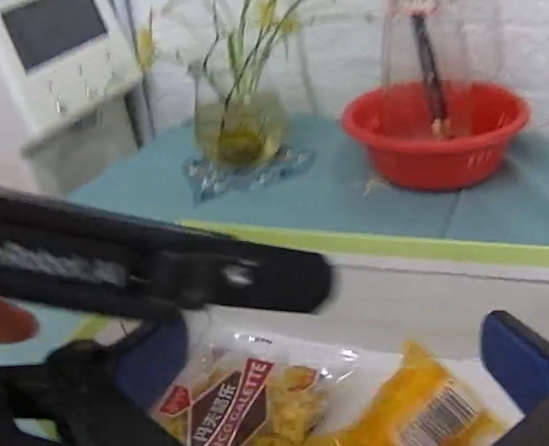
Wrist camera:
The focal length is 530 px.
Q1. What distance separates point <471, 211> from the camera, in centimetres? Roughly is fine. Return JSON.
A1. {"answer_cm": 45}

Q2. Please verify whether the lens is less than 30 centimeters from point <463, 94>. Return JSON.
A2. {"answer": false}

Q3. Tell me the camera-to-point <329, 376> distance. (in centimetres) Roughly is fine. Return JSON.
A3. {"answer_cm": 32}

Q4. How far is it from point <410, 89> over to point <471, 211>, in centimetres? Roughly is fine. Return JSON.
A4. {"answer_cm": 15}

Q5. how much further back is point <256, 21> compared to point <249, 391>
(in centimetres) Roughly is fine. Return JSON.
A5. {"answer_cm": 26}

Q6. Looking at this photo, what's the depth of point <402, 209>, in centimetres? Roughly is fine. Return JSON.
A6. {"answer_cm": 48}

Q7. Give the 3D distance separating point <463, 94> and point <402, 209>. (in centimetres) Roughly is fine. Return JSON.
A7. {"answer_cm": 13}

